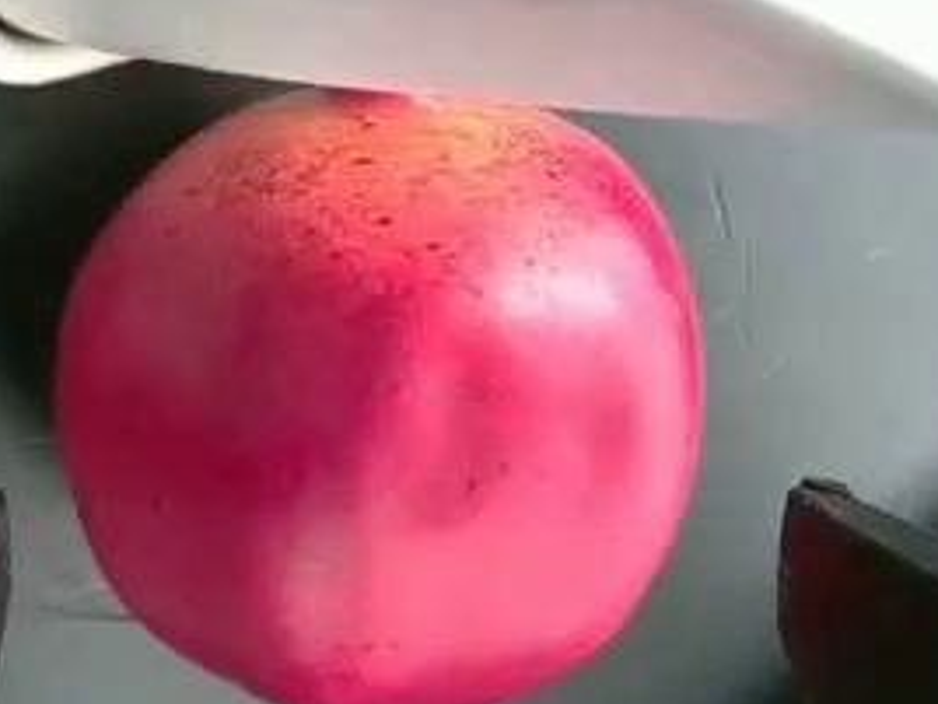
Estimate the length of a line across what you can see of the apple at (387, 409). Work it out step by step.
Physical span ≈ 7.2 cm
Endpoints: (54, 409), (705, 409)
Span in pixels = 705 - 54 = 651 px
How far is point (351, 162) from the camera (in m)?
0.12
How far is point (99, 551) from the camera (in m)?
0.13
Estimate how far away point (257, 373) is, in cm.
10.9
